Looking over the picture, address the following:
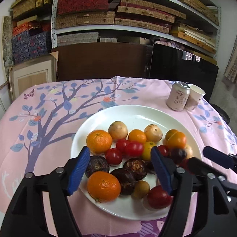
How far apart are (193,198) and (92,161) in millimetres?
207

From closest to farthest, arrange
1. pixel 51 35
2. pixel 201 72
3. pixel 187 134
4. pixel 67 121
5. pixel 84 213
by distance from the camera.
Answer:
pixel 84 213 → pixel 187 134 → pixel 67 121 → pixel 51 35 → pixel 201 72

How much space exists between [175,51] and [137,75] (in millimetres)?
454

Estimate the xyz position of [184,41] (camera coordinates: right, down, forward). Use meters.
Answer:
(0.698, -0.831, 0.832)

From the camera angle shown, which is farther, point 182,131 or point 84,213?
point 182,131

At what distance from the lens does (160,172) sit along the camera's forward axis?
81 mm

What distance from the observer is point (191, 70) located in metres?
0.919

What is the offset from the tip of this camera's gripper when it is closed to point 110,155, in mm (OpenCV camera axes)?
(-15, 24, 46)

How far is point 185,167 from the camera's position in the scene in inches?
5.87

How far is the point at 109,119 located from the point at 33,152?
0.195 metres

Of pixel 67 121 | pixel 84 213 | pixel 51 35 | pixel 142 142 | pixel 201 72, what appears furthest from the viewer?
pixel 201 72

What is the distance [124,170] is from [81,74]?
993 mm

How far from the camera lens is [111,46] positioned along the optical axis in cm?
84.5

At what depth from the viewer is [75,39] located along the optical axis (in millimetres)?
787

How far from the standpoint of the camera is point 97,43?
32.09 inches

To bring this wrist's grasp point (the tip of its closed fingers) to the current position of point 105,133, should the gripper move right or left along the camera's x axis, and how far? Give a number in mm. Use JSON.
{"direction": "left", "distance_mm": 25}

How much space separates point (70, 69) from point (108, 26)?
0.524 meters

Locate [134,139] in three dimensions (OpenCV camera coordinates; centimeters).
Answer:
(3.0, 3.9, 20.5)

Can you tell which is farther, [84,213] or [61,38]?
[61,38]

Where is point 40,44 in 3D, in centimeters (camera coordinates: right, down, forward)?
(-79.1, -75.4, 74.3)

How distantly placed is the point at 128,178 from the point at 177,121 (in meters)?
0.193

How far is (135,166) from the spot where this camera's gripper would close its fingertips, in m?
0.061

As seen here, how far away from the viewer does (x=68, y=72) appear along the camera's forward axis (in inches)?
35.54

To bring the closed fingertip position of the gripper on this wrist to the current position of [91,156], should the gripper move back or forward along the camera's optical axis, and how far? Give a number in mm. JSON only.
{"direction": "forward", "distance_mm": 44}

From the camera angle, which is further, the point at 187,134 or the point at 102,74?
the point at 102,74

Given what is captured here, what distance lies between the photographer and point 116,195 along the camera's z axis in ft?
0.389

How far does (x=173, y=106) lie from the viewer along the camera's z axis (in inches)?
13.38
